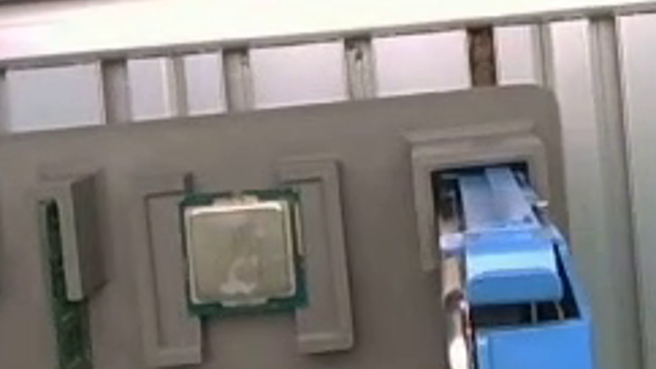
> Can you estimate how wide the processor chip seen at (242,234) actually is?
1.4 in.
